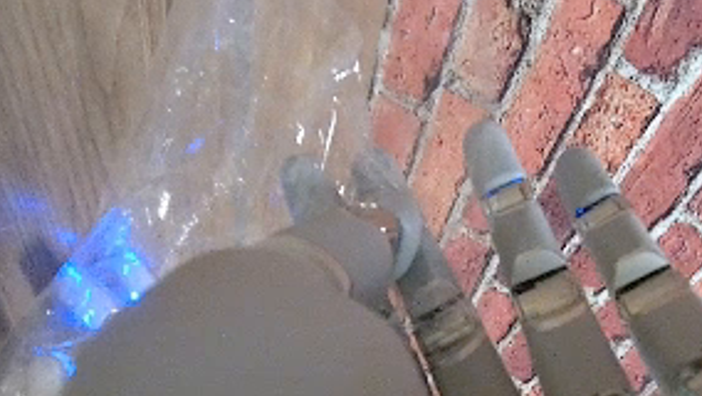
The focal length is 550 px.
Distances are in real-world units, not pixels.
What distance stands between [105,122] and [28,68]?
0.147ft

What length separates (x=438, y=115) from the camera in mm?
613

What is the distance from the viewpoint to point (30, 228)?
0.772 ft

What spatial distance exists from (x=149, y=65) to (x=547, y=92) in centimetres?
39.8

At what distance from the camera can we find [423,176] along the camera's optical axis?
0.662 m

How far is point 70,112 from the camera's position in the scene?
0.234 metres

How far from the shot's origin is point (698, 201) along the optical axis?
531 mm

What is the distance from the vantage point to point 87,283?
10.33 inches

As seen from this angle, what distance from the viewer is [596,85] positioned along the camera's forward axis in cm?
52.1

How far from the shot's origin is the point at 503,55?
1.800 feet

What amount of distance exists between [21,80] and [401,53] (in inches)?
17.00

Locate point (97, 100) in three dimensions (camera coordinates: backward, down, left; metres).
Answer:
(-0.245, -0.032, 0.097)

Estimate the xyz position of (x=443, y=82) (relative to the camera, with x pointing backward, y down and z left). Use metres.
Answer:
(-0.591, -0.105, -0.100)

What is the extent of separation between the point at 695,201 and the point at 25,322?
1.869 feet

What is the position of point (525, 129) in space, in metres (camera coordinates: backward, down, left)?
(-0.574, -0.063, -0.184)

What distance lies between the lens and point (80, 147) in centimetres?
24.5
